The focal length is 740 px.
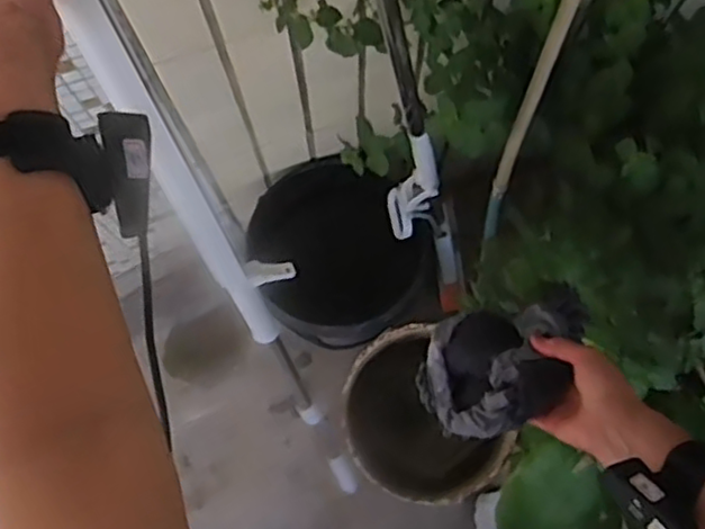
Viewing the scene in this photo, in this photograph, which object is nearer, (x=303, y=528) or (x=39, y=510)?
(x=39, y=510)

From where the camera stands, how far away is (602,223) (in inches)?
35.51

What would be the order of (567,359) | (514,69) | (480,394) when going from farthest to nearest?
(514,69), (480,394), (567,359)

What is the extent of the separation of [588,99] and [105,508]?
0.793 m

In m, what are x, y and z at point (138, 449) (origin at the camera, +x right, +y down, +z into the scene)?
(-0.100, 0.087, 0.347)

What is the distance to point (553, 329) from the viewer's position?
68.6 cm

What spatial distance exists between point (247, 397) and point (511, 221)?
699mm

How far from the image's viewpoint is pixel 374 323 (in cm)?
124.9

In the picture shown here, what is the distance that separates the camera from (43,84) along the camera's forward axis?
1.421 feet

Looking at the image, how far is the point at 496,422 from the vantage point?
0.708m

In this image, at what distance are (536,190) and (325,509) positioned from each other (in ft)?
2.507

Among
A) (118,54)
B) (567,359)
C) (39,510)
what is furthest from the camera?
(567,359)

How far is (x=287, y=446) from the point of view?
1441mm

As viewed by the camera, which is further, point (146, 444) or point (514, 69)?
point (514, 69)

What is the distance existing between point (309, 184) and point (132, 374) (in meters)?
0.900

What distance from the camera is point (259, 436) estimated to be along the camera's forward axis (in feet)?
4.816

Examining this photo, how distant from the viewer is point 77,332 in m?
0.361

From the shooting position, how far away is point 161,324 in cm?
166.9

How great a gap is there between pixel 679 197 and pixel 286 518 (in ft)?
3.281

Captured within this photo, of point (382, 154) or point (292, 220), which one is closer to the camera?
point (382, 154)

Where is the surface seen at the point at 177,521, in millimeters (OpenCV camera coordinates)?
(-81, 119, 340)

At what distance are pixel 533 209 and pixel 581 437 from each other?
1.542 feet

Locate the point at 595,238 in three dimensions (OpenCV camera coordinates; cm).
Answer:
(30.1, -3.2, 90.7)
